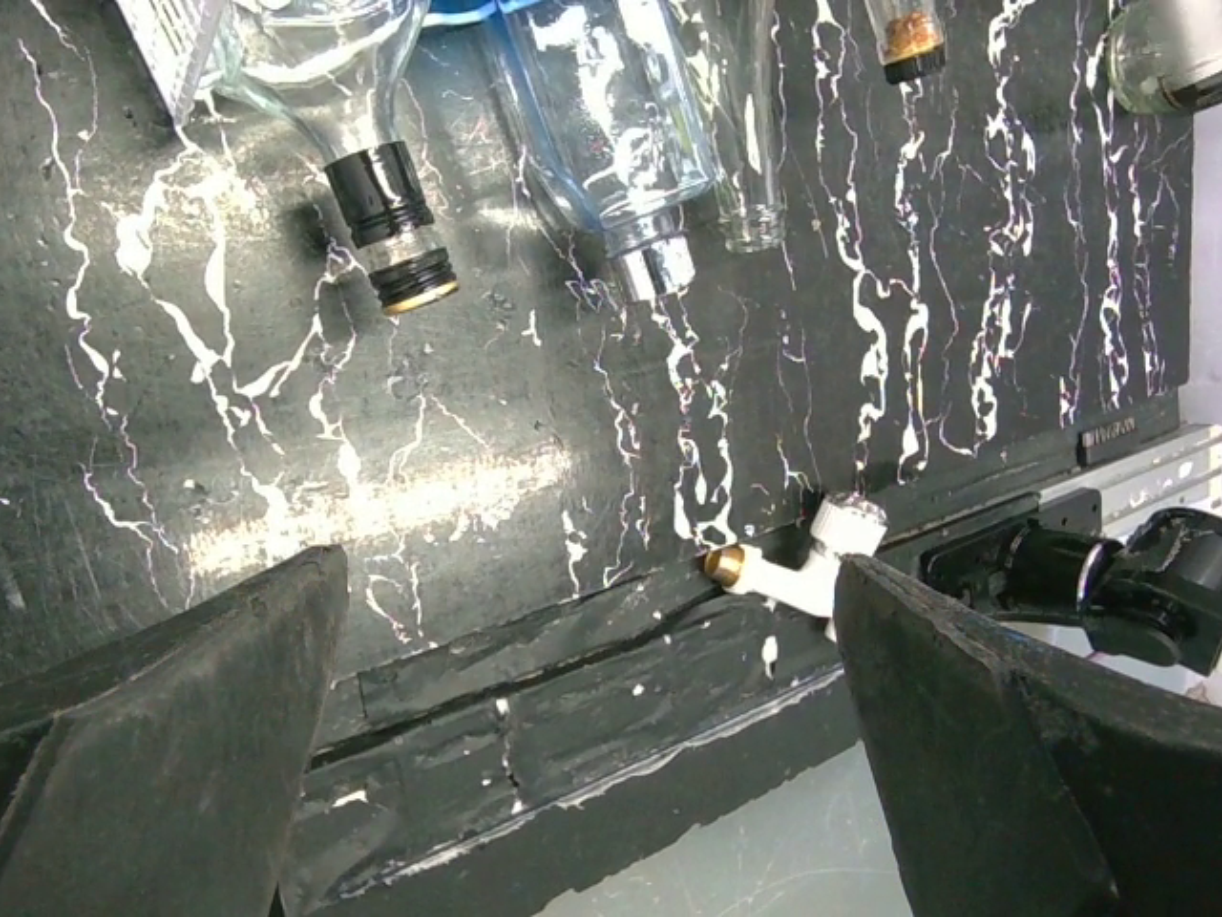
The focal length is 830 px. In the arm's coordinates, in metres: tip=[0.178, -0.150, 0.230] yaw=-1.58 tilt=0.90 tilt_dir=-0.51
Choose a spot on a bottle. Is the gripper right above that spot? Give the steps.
Bottle: pixel (600, 104)
Spot straight below the gripper: (311, 455)
Offset right in the picture ≈ 0.089 m
Offset up in the picture ≈ 0.131 m
Picture right, in the arm's axes = (cos(yaw), sin(yaw)) = (cos(-1.58), sin(-1.58)) = (-0.009, -1.000)
Picture up, in the arm's axes = (-sin(yaw), cos(yaw)) = (1.000, -0.009)
Move = offset right * picture right + offset up * picture up = 0.089 * (-0.009, -1.000) + 0.131 * (1.000, -0.009) = (0.130, -0.090) m
New position = tip + move = (0.178, -0.150) + (0.130, -0.090) = (0.308, -0.240) m
Length of the move = sqrt(0.130^2 + (-0.090)^2) = 0.158 m
Lined up (within 0.02 m)? 0.158 >= 0.02, so no
